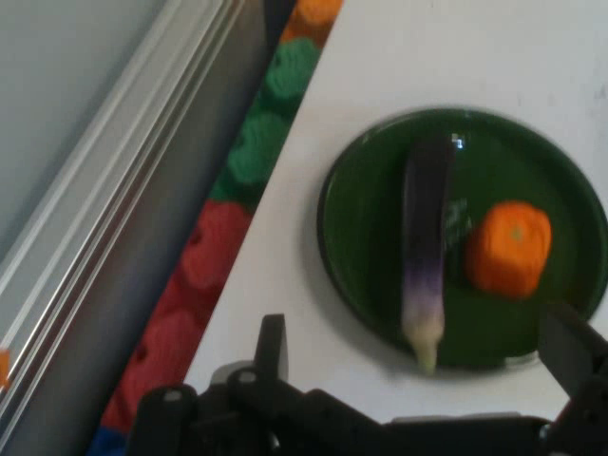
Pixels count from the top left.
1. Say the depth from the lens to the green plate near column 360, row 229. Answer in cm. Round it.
47 cm
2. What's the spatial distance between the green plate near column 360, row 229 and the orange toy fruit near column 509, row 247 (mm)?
116 mm
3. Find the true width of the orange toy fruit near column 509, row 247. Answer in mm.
58 mm
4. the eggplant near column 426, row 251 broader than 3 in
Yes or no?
no
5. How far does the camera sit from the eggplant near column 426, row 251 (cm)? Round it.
42 cm
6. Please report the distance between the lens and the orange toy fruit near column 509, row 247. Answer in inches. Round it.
17 in
